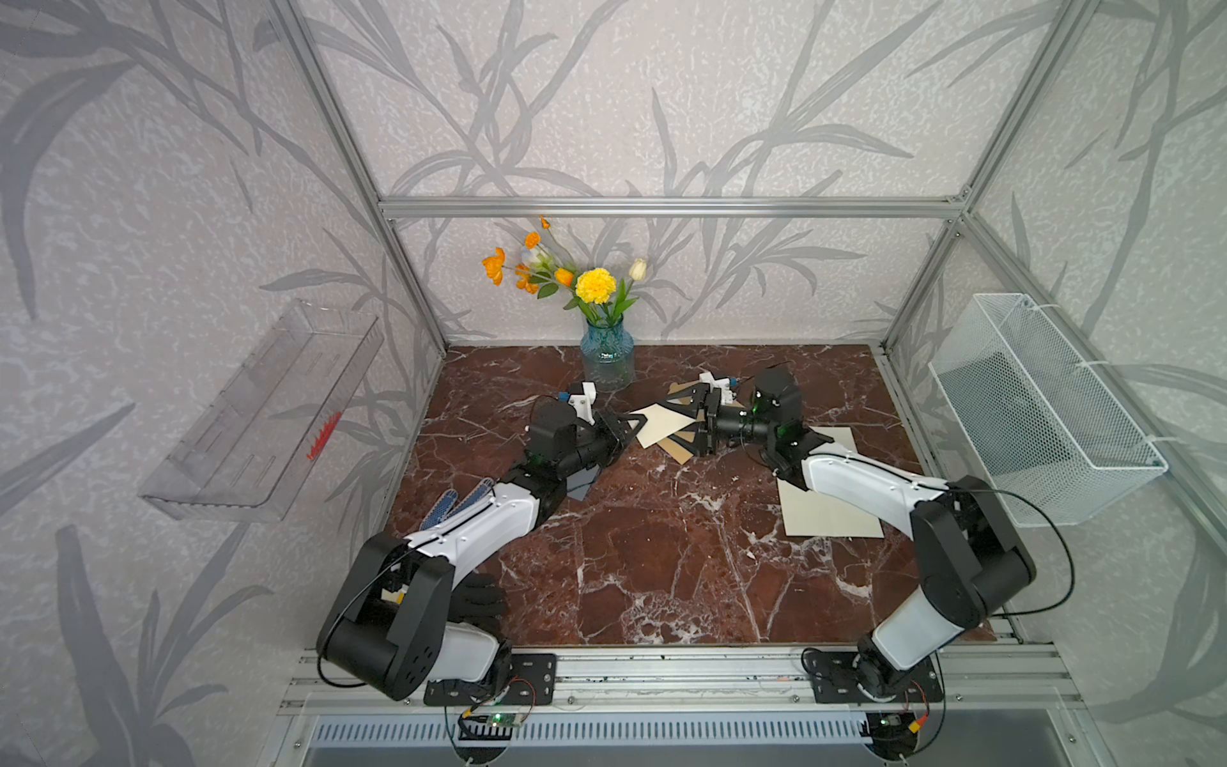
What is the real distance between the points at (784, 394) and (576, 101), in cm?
62.9
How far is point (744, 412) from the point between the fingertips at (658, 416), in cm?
14.4
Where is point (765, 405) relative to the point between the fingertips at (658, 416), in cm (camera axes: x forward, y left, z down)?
-10.9, -15.2, -2.3
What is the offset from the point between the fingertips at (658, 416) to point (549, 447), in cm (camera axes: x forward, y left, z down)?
-14.3, 15.4, 3.3
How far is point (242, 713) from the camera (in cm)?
66.7
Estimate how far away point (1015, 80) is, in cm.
80.5
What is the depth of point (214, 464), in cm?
62.4
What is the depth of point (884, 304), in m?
1.184
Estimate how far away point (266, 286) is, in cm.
70.8
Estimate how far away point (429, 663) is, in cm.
45.8
